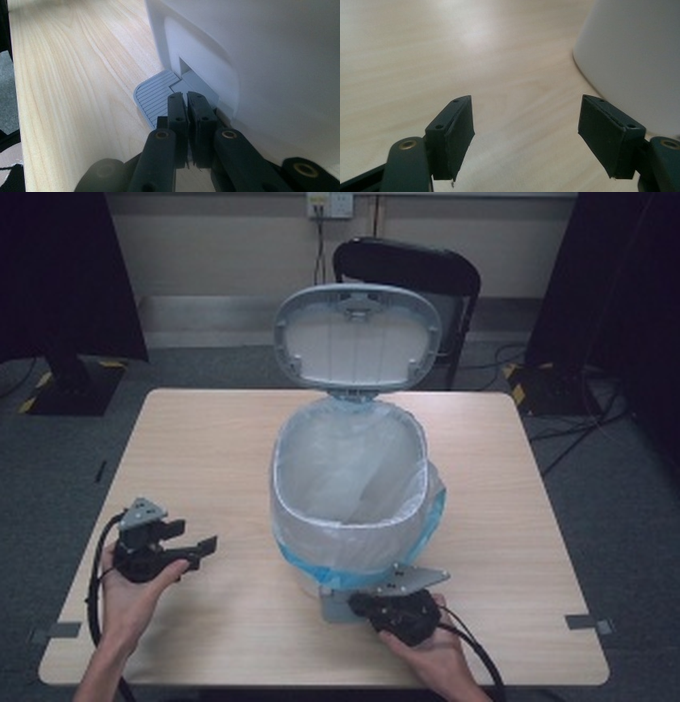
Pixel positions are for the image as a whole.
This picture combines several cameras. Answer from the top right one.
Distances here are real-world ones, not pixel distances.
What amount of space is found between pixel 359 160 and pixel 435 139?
132 mm

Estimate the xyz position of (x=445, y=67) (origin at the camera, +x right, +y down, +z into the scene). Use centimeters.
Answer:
(-8.1, -3.6, 21.9)

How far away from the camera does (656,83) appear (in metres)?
0.17

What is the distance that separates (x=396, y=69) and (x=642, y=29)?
0.27m

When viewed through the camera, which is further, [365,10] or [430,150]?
[365,10]

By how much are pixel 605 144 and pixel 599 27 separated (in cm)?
17.7

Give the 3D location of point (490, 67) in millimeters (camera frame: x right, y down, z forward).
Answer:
(-25, -38, 230)

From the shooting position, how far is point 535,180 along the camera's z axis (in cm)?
15.7

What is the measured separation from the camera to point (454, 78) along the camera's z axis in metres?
0.21

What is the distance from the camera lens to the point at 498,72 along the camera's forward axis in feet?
0.75

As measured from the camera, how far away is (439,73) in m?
0.21

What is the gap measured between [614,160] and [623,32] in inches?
6.42

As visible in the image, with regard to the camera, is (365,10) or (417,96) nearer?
(417,96)

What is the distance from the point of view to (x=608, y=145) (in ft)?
0.25

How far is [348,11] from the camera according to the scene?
0.834 feet

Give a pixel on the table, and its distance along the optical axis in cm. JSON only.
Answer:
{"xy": [438, 48], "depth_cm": 23.7}

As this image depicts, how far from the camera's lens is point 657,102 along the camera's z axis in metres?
0.18

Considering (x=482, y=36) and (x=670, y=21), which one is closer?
(x=670, y=21)
